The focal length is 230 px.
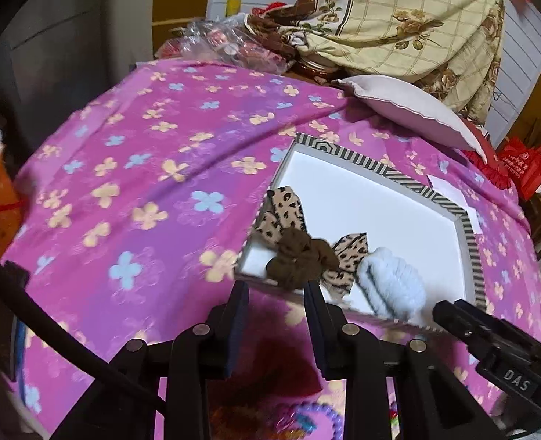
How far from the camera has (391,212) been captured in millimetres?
297

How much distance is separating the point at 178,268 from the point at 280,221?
0.371ft

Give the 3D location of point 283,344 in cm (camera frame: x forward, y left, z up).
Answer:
(18.3, -1.1, -11.3)

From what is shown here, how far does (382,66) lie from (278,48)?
1.231ft

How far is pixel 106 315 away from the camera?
0.166 meters

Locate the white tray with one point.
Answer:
(472, 239)

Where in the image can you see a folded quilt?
[406,30]

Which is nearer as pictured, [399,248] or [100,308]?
[100,308]

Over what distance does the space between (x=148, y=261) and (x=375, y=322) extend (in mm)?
236

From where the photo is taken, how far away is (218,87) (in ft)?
1.518

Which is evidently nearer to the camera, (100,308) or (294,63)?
(100,308)

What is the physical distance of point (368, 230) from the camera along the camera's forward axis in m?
0.271

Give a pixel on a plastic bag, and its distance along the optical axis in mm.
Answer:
[219,45], 631 mm

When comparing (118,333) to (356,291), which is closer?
(118,333)

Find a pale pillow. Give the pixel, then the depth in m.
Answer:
(406, 107), 0.369 m

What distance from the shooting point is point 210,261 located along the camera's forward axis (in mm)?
215

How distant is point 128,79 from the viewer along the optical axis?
0.450 meters

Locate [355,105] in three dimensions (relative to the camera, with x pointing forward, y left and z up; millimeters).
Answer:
(489, -212, 291)

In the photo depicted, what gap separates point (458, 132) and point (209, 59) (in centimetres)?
74.8

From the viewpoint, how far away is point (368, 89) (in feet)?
1.249

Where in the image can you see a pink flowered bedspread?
(149, 188)

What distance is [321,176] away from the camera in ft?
1.029

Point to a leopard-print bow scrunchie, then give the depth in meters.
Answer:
(299,250), 0.180 meters
